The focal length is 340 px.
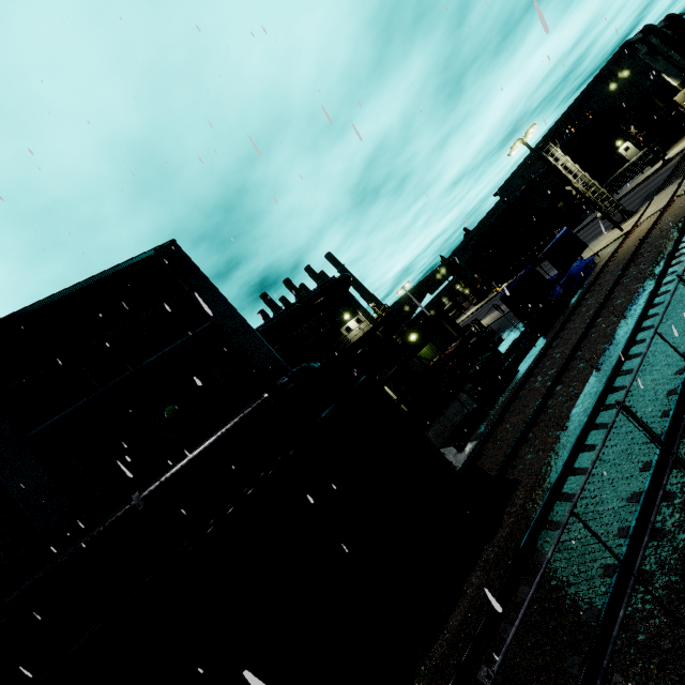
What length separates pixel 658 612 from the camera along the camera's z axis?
4598 millimetres

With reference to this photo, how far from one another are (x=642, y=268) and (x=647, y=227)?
25.1 feet

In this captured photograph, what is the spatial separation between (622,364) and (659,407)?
284 cm

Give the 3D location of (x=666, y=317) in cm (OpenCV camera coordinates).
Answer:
(998, -78, 1055)

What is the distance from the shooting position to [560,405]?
11.1 m

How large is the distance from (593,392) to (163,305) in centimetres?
1553

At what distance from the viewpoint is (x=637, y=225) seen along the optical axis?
22766 millimetres

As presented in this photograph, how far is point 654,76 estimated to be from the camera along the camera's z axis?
180 ft

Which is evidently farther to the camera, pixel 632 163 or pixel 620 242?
pixel 632 163

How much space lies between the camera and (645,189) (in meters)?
32.4

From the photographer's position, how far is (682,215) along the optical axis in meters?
17.4

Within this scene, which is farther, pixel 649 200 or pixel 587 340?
pixel 649 200

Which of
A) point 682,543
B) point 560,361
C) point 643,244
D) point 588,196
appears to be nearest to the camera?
point 682,543

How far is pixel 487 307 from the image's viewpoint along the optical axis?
53.2 metres

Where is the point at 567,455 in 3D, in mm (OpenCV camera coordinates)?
(5483, 2748, 8336)

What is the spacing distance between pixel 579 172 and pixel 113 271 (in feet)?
105

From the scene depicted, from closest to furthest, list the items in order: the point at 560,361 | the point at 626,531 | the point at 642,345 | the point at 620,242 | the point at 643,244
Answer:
the point at 626,531, the point at 642,345, the point at 560,361, the point at 643,244, the point at 620,242

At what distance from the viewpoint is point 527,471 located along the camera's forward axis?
9.60 m

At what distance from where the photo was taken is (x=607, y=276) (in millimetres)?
18406

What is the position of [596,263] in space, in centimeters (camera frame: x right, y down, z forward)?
(1719, -532, 2316)

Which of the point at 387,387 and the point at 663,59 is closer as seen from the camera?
the point at 387,387

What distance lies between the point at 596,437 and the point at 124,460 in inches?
550

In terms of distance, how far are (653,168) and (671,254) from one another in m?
35.8
